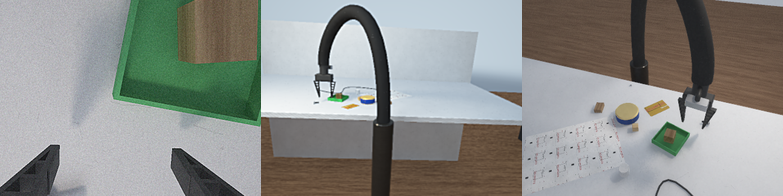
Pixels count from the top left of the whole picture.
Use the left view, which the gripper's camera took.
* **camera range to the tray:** 17.0 centimeters
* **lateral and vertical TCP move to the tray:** 2.8 centimeters to the right, then 6.8 centimeters up
